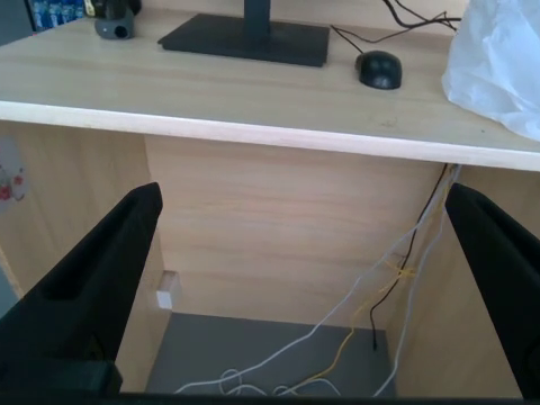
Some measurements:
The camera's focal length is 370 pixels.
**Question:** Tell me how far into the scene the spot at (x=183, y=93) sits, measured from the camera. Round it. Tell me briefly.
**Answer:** The camera sees the spot at (x=183, y=93) at a depth of 37 cm.

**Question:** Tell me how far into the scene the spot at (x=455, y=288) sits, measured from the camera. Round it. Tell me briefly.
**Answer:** The camera sees the spot at (x=455, y=288) at a depth of 77 cm.

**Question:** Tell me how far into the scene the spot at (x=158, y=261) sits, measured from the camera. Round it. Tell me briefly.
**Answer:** The camera sees the spot at (x=158, y=261) at a depth of 101 cm.

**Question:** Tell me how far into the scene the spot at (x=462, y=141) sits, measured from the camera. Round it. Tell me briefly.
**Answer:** The camera sees the spot at (x=462, y=141) at a depth of 33 cm.

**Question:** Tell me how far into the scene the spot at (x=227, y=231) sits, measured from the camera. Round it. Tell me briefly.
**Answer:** The camera sees the spot at (x=227, y=231) at a depth of 97 cm.

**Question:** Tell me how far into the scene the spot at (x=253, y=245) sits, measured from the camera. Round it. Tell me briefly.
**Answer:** The camera sees the spot at (x=253, y=245) at a depth of 99 cm.

